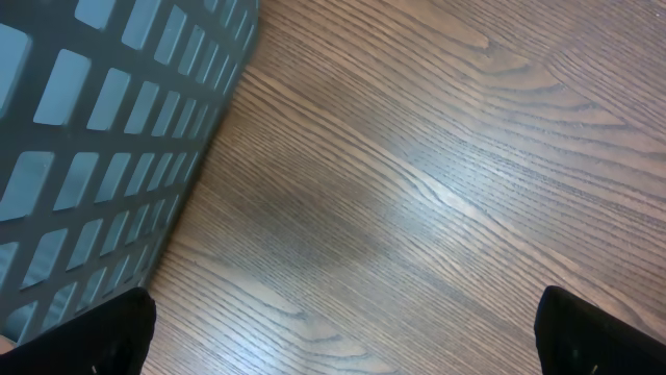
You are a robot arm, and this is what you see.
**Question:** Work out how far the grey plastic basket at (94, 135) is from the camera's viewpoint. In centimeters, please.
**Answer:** It's 13.4 cm away.

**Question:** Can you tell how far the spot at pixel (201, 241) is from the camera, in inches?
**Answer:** Around 12.2 in.

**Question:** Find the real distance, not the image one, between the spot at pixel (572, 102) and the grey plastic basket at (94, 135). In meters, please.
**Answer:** Somewhere around 0.332 m.

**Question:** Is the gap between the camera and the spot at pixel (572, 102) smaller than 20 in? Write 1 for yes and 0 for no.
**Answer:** 1

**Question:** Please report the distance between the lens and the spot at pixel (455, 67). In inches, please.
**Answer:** Around 11.2 in.

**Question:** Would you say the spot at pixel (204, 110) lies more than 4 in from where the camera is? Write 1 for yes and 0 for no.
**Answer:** 1

